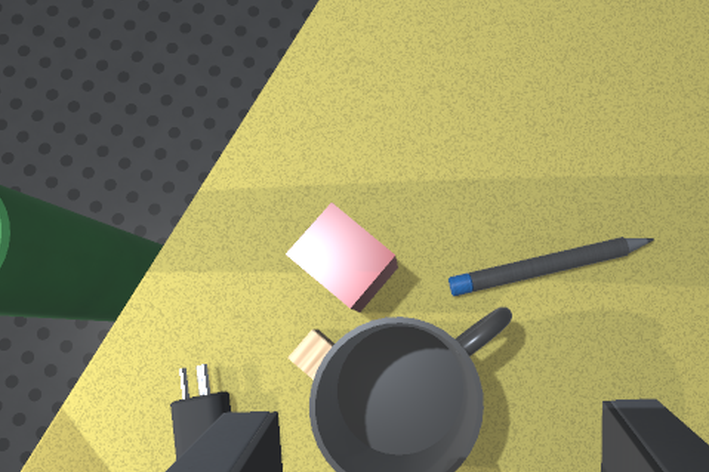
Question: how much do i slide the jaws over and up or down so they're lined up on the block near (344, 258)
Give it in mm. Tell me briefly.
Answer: That's 52mm to the left and 7mm up.

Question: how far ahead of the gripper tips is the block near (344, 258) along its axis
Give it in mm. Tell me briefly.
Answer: Roughly 207mm.

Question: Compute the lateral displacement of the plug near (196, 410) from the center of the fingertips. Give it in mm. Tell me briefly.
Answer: 141mm to the left, more or less.

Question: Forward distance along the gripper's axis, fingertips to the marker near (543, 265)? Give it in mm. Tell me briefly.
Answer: Looks like 254mm.

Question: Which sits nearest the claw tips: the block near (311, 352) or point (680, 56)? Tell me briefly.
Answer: The block near (311, 352) — that one's closer.

